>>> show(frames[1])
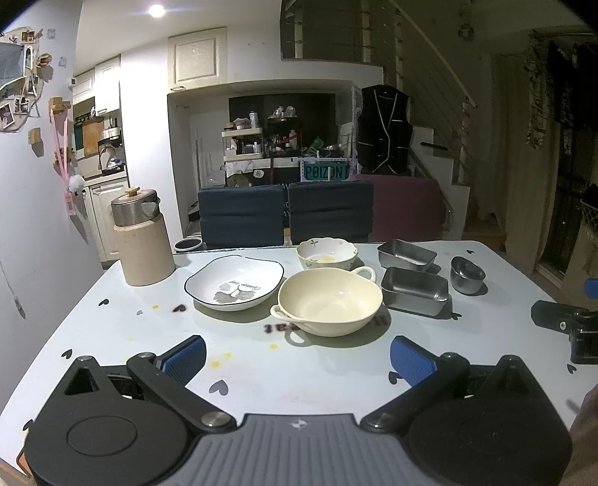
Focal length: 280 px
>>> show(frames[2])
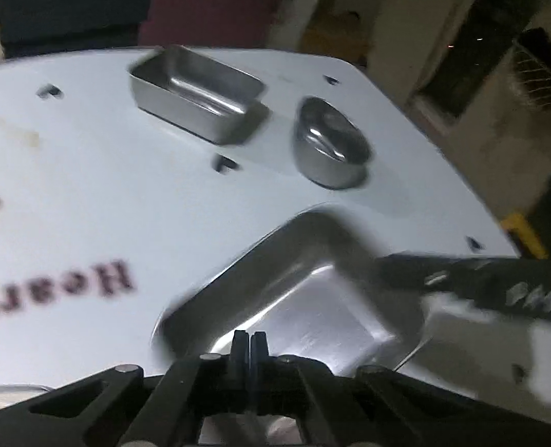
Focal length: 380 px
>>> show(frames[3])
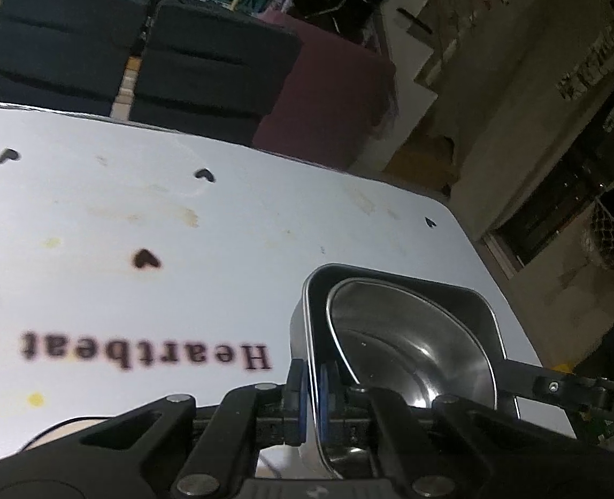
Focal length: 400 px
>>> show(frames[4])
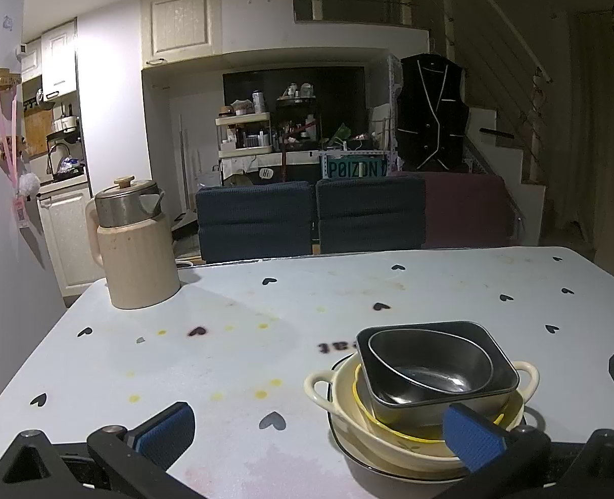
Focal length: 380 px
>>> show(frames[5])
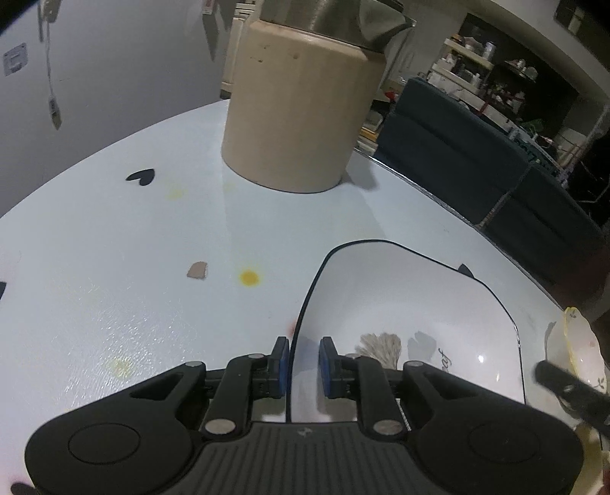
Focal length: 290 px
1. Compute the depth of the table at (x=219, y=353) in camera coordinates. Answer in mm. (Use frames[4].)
500 mm
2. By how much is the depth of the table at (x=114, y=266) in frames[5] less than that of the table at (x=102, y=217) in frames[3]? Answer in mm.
188 mm
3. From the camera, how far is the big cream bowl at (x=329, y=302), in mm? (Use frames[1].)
550 mm
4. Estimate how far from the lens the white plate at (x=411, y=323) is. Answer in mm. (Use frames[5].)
222 mm
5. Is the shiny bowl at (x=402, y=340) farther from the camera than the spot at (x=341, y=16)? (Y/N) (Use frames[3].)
N
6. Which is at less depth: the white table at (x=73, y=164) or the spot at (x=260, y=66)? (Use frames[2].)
the white table at (x=73, y=164)
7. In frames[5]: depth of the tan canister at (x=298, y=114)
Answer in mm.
222 mm
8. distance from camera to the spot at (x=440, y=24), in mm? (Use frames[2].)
2117 mm
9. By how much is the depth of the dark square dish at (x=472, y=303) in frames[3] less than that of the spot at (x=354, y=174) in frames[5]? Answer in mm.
134 mm
